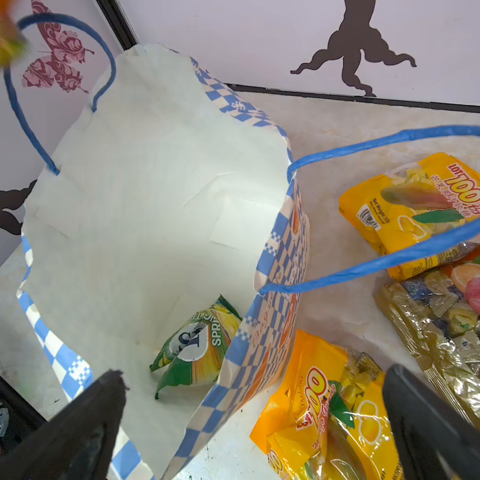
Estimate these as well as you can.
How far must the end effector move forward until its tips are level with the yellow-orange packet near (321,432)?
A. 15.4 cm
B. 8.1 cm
B. 8.1 cm
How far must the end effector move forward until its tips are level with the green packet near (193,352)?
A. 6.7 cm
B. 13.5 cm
B. 13.5 cm
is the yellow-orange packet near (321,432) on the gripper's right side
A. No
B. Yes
B. Yes
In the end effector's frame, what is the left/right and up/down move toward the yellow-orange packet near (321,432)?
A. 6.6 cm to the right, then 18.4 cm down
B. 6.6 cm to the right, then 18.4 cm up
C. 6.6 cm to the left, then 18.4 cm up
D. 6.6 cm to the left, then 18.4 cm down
A. 6.6 cm to the right, then 18.4 cm down
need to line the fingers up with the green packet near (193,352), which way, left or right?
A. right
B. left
B. left
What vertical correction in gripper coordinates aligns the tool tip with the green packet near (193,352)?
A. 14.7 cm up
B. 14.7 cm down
B. 14.7 cm down
